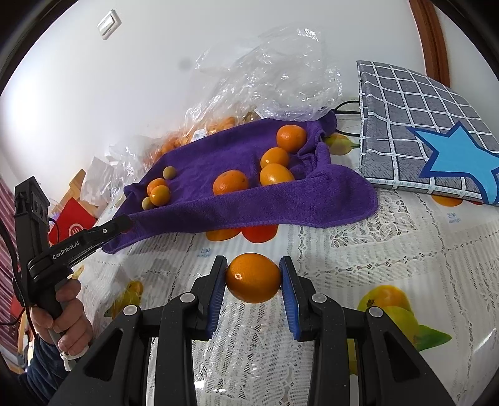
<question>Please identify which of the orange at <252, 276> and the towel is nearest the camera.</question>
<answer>the orange</answer>
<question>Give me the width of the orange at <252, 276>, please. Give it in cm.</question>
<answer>3.2 cm</answer>
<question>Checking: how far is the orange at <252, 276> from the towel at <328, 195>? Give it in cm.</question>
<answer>8.9 cm</answer>
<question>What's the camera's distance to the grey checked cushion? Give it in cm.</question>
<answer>19.8 cm</answer>
